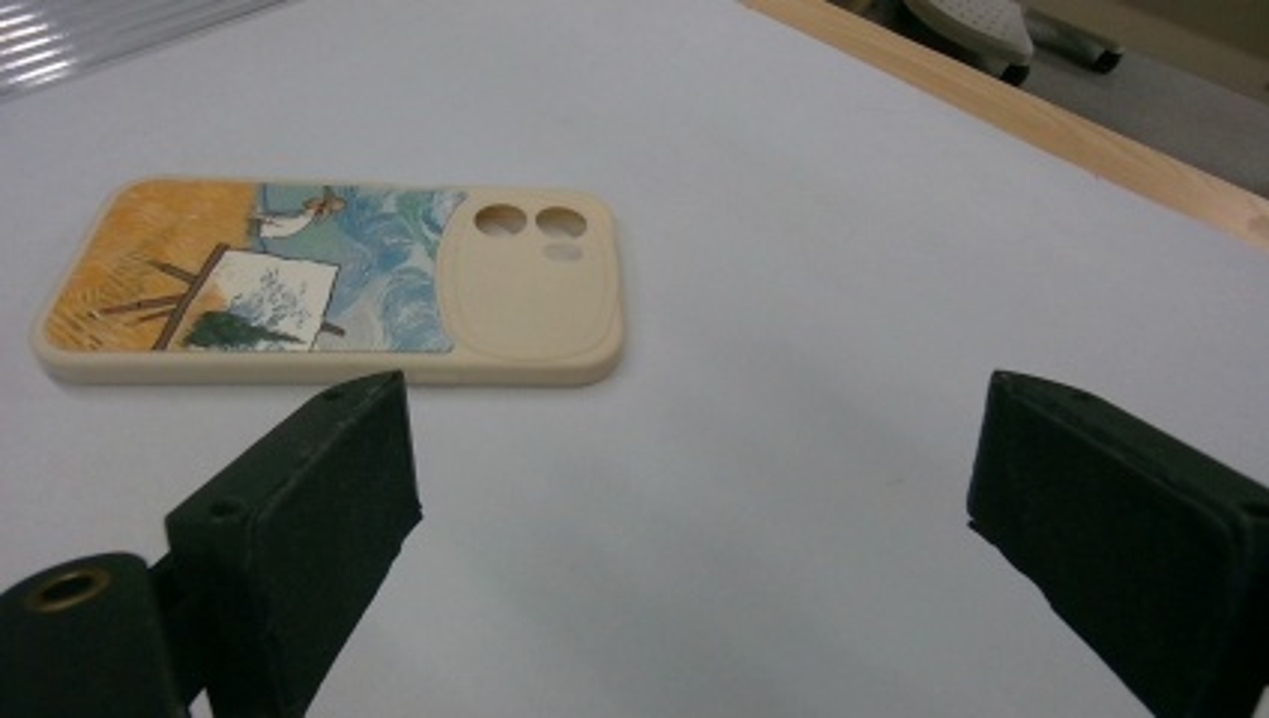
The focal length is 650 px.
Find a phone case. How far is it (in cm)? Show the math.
Position in the image: (279, 282)
Edge pixels: (64, 280), (618, 284)
Span in pixels = sqrt((618 - 64)^2 + (284 - 280)^2) = 554 px
Actual span ≈ 16.5 cm
Depth = focal length * actual span / span in pixels = 650 * 16.5 / 554 = 19.4 cm
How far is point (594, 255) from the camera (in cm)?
22.7
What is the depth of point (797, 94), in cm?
32.3
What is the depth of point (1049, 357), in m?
0.240
